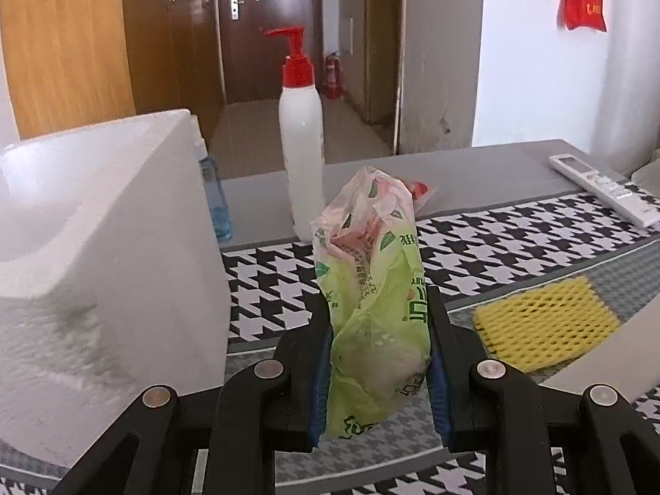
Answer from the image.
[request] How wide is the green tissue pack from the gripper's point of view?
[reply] 0.028 m
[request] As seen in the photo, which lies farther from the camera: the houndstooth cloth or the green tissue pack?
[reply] The houndstooth cloth
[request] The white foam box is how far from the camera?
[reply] 0.080 m
